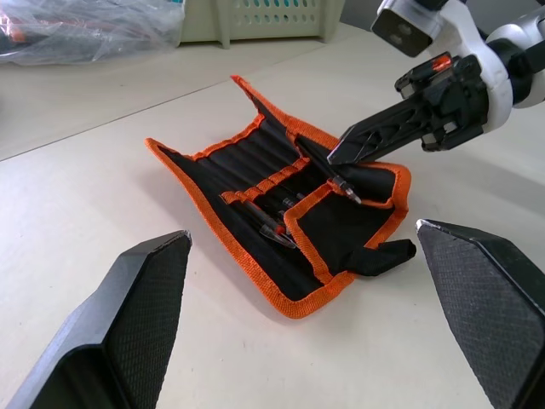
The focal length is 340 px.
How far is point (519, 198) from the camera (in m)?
0.30
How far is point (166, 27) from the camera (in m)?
0.46
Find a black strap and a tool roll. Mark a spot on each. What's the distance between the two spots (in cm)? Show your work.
Black strap: pixel (364, 262), depth ≈ 21.9 cm
Tool roll: pixel (301, 239), depth ≈ 22.8 cm
Gap in the image plane ≈ 4.3 cm
Depth gap = 22.8 - 21.9 = 0.9 cm
Distance = √(gap in the image plane² + depth gap²) = √(4.3² + 0.9²) = 4.4 cm
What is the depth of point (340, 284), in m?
0.21
